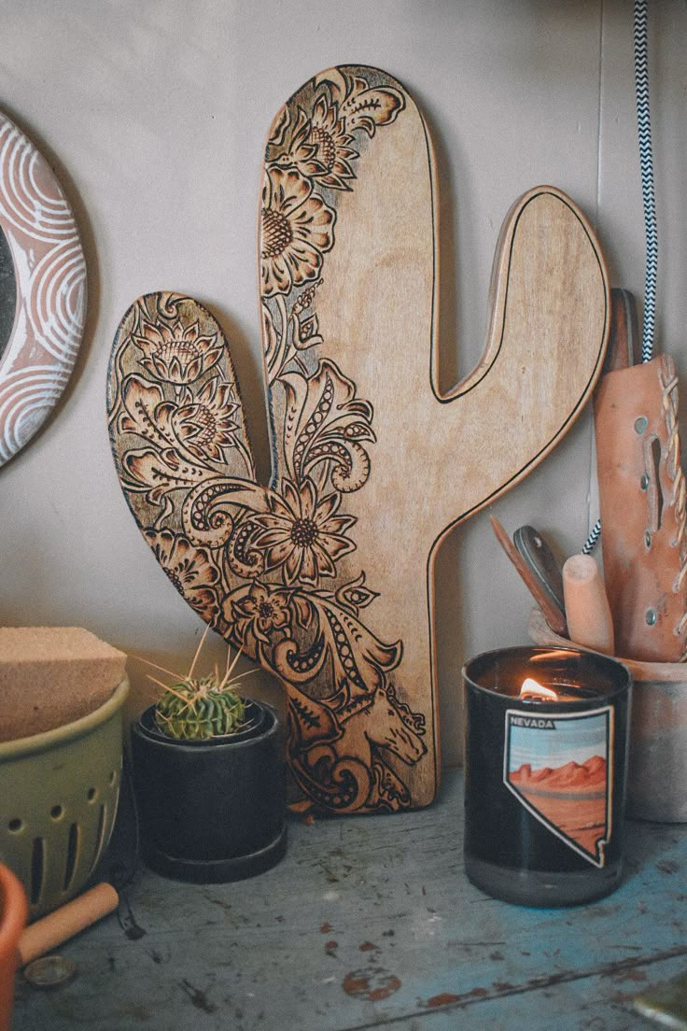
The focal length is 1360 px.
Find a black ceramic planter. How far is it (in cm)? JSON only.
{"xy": [212, 800], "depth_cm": 64.2}
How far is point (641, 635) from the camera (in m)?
0.732
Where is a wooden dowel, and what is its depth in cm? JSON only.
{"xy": [587, 605], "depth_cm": 69.6}
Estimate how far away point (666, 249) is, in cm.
79.2
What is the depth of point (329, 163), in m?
0.712
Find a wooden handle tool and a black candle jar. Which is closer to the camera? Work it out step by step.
Wooden handle tool: pixel (530, 581), depth ≈ 73.9 cm
Black candle jar: pixel (545, 775), depth ≈ 62.5 cm
Compare the depths: 62.5 < 73.9
Answer: black candle jar
